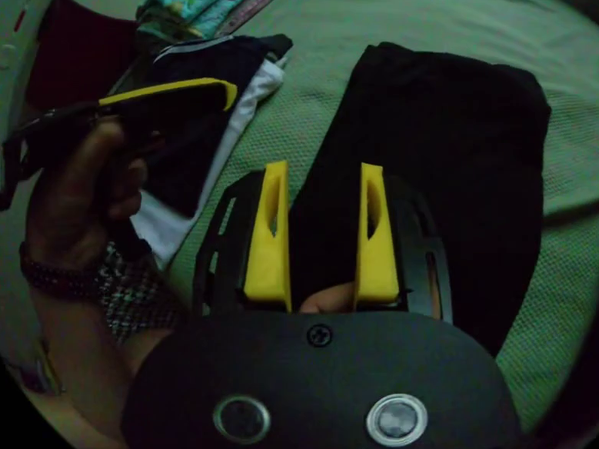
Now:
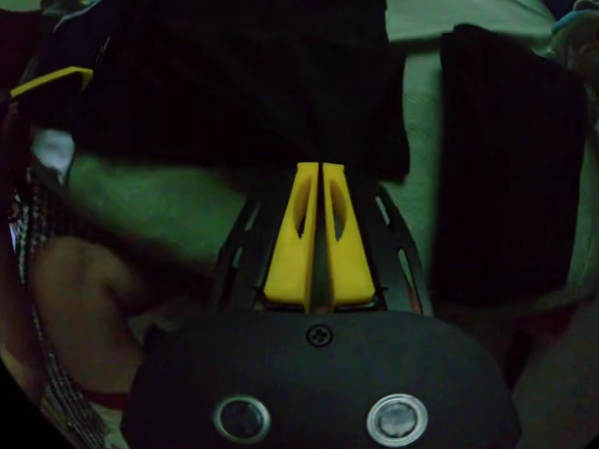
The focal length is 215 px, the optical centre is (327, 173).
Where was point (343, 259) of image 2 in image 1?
moved
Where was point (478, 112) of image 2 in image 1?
out of view
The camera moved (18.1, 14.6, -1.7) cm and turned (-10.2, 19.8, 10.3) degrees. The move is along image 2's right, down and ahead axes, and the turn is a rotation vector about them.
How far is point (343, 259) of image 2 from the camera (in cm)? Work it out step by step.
Same point in image 1: it moved, so can't triangulate
Depth by eye ≈ 7.0 cm
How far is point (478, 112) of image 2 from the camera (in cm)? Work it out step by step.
Same point in image 1: out of view, so can't triangulate
Depth by eye ≈ 20.4 cm
